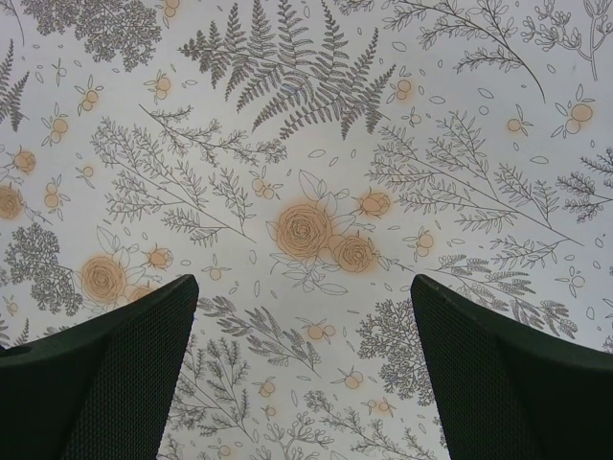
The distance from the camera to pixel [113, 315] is 10.0 cm.
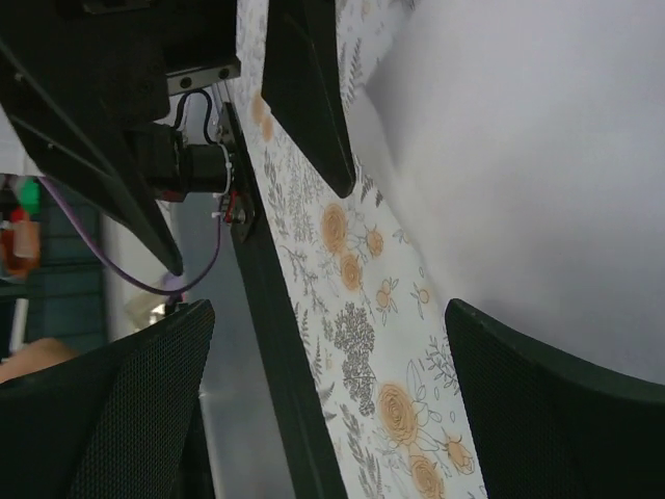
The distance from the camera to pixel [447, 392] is 23.2 cm.
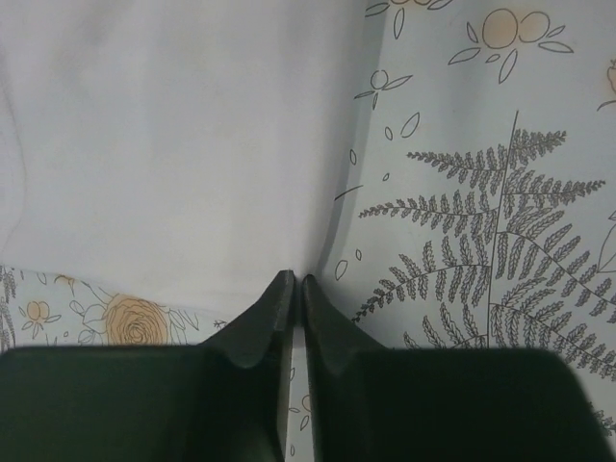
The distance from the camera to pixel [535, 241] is 12.5 cm.
